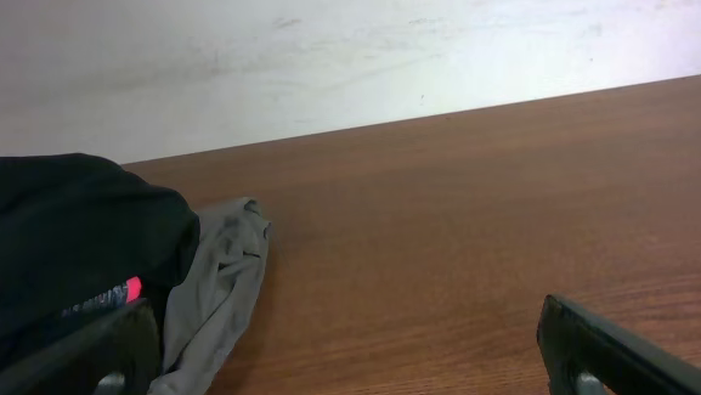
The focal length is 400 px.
Lateral offset, tool tip to the black garment located at (x=73, y=227)?
Answer:
Left by 16.4 centimetres.
From the tips of the fingers, how far is it to the grey cloth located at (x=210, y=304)?
Answer:
22.4 centimetres.
depth from camera for the black garment located at (x=73, y=227)
Answer:
23.1 centimetres.
